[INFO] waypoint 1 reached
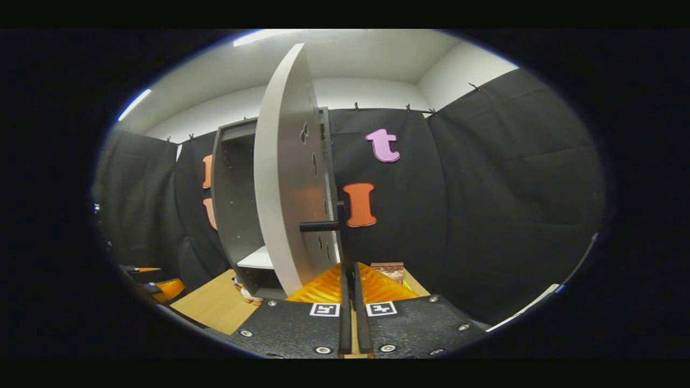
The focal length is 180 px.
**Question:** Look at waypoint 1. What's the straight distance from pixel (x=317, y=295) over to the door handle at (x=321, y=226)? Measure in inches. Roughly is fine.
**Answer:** 2 inches

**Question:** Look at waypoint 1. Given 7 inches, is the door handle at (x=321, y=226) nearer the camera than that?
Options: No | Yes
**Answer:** Yes

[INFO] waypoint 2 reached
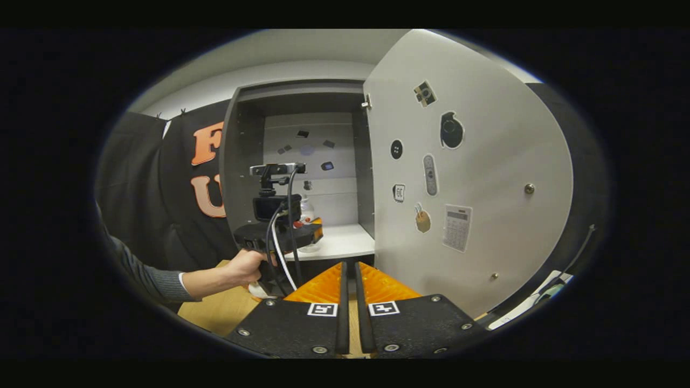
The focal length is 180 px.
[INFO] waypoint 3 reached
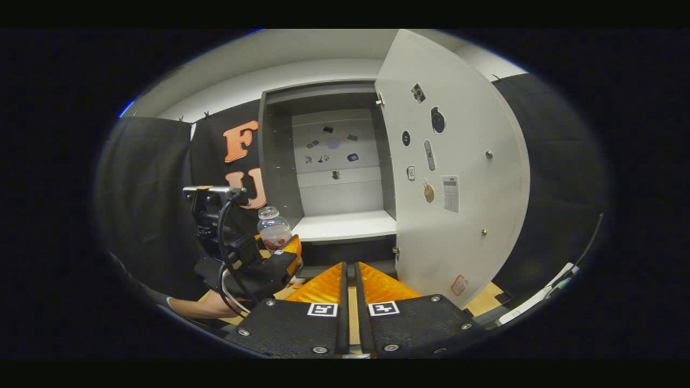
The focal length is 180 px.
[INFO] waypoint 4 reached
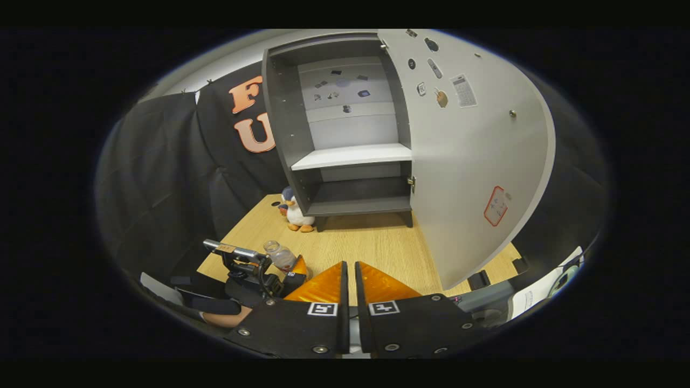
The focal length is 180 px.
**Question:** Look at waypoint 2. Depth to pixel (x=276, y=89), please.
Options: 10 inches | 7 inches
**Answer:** 10 inches

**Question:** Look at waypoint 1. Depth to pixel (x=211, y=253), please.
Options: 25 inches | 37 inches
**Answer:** 25 inches

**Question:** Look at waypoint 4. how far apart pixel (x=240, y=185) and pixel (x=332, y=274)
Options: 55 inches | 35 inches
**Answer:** 35 inches

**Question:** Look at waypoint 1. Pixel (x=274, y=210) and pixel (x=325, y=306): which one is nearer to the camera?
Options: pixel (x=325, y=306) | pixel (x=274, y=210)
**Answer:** pixel (x=325, y=306)

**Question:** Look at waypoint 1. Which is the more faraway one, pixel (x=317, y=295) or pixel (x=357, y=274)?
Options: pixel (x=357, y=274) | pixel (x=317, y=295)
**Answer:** pixel (x=357, y=274)

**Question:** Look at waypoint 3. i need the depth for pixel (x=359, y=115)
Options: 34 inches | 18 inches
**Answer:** 18 inches

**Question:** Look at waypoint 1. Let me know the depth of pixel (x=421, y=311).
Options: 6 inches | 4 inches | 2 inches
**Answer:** 2 inches

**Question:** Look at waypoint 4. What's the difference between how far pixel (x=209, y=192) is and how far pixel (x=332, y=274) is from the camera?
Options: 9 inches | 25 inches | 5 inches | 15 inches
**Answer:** 25 inches

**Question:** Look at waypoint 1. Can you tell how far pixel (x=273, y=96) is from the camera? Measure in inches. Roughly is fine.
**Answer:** 3 inches

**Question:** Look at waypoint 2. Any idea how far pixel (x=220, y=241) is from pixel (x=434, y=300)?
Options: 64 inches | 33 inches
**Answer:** 33 inches

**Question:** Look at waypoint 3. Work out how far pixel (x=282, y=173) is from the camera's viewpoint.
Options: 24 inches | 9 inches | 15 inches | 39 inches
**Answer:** 15 inches

